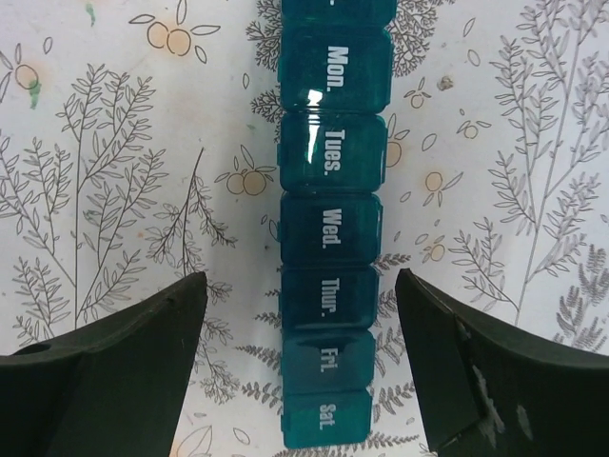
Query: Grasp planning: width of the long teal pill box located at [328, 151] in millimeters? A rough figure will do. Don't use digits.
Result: twenty-eight millimetres
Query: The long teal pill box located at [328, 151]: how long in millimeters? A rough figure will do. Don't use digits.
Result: forty millimetres
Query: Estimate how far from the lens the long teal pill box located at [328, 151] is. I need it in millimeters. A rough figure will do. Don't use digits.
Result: one hundred thirty-five millimetres
